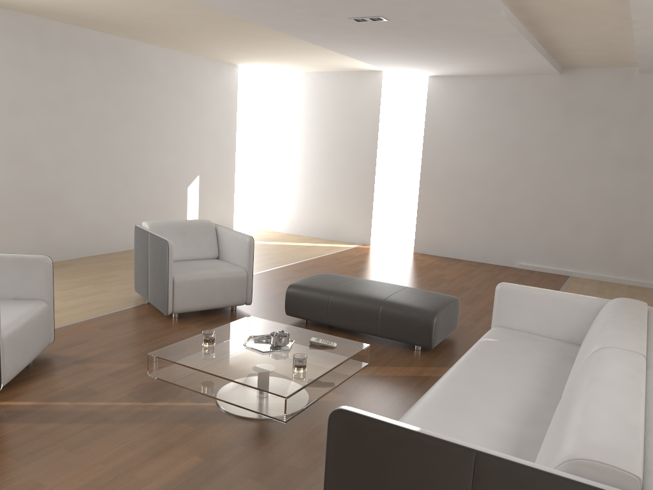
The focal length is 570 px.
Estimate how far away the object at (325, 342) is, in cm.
333.2
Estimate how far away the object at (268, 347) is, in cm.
329.3
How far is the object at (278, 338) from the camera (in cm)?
328.0
